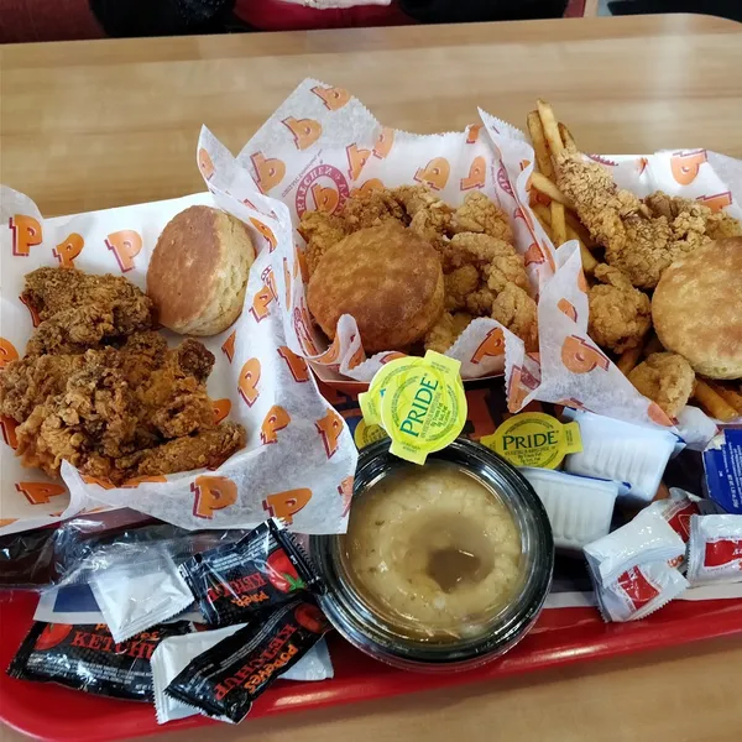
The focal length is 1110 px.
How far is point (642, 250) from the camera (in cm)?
62.6
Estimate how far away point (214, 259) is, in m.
0.618
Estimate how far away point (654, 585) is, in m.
0.541
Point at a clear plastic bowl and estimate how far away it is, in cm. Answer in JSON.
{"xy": [497, 623], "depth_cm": 51.4}
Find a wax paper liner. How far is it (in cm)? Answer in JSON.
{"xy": [365, 161], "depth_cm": 68.3}
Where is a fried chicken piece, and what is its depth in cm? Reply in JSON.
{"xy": [628, 221], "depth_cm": 64.1}
